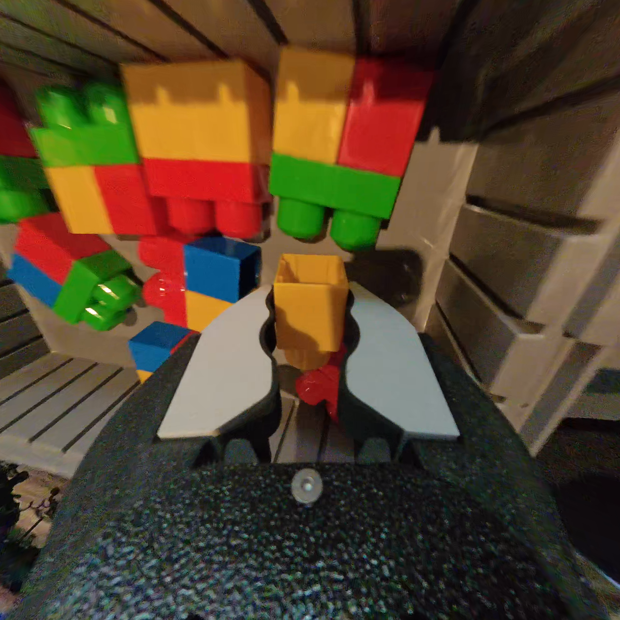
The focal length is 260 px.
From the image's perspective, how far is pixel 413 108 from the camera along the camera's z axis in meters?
0.108

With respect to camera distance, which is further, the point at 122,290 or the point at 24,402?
the point at 24,402

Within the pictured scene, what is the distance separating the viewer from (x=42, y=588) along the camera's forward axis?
41 mm

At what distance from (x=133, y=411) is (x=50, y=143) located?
0.575 feet

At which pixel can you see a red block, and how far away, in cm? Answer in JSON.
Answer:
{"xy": [318, 386], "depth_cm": 19.1}

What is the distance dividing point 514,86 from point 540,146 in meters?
0.041

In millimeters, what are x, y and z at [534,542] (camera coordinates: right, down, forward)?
(39, 40, 45)

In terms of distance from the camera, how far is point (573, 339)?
0.267 feet

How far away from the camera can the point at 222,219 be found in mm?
149

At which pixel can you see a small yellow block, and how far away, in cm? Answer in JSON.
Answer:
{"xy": [310, 302], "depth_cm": 11.2}

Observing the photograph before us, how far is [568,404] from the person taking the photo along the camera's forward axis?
84mm

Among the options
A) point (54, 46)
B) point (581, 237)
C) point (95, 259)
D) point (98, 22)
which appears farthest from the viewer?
point (95, 259)

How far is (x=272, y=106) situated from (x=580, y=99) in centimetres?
13.3

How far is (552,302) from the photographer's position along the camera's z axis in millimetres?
77

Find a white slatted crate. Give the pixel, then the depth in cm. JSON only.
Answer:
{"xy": [523, 268], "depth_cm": 8.8}

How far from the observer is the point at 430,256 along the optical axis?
0.551ft

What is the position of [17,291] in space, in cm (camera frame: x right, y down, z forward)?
(-28.9, -1.8, 25.7)

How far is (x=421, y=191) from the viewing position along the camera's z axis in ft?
0.496

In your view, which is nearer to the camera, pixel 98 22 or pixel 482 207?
pixel 98 22

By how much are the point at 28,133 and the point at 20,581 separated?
8.865 ft
